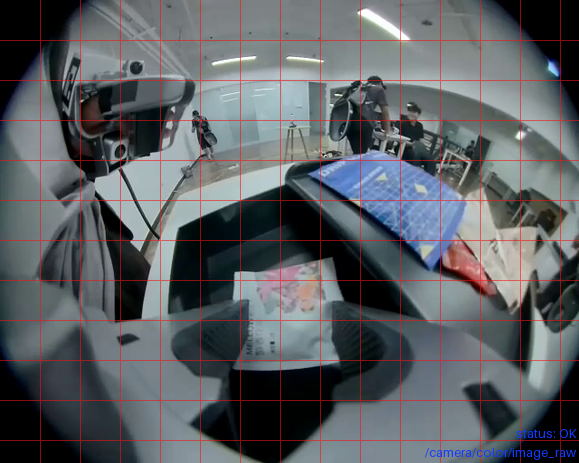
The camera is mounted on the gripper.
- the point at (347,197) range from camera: 0.10 metres.
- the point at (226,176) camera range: 2.37 metres.
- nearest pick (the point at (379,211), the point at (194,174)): The point at (379,211).
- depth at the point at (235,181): 0.32 metres.
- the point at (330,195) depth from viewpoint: 0.10 metres.
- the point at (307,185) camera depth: 0.12 metres.
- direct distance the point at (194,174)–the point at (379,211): 3.88 metres.
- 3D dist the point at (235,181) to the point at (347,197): 0.30 metres.
